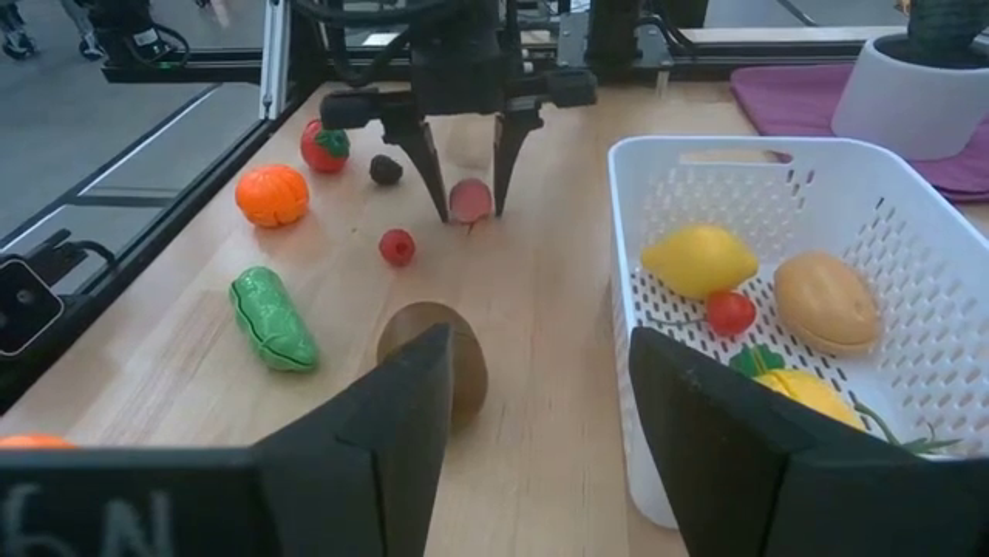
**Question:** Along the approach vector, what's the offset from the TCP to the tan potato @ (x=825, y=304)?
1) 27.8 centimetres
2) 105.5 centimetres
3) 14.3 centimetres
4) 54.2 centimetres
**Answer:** 3

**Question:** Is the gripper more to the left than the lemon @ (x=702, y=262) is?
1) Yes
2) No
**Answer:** 1

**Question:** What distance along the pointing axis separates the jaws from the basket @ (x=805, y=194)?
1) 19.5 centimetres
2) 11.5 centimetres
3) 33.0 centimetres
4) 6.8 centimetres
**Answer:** 1

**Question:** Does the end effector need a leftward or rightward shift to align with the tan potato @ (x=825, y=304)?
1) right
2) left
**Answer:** 1

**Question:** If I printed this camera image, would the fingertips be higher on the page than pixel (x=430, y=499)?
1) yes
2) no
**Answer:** 1

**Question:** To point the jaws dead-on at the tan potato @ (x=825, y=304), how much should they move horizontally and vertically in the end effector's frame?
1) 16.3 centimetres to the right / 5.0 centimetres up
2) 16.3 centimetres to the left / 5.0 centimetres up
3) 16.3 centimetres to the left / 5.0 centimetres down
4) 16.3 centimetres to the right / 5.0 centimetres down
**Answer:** 4

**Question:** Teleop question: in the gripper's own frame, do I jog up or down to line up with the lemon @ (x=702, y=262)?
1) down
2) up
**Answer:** 1

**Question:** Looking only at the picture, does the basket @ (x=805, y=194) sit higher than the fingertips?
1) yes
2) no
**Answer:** 1

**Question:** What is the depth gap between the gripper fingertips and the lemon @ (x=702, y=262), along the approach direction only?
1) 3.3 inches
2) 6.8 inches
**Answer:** 2

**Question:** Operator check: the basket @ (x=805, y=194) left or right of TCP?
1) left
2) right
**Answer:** 2

